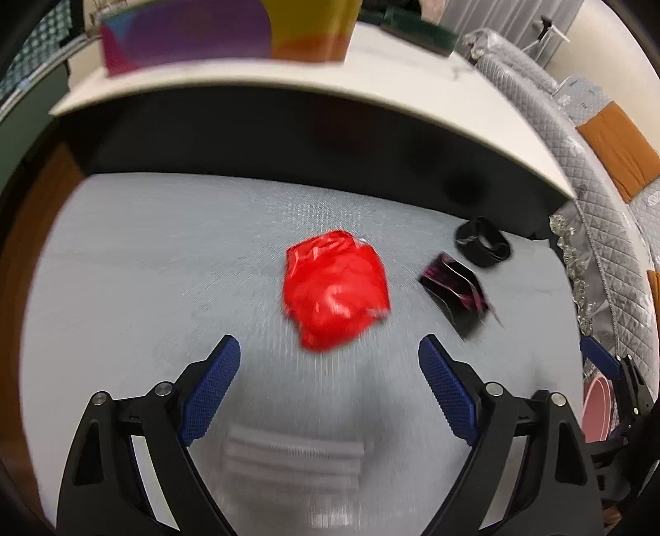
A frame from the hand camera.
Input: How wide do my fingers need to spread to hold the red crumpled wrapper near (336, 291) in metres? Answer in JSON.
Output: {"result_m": 0.074}
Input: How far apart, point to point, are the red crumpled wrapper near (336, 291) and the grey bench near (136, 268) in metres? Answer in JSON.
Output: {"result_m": 0.155}
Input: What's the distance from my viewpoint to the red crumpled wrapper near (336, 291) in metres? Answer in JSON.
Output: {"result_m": 0.153}
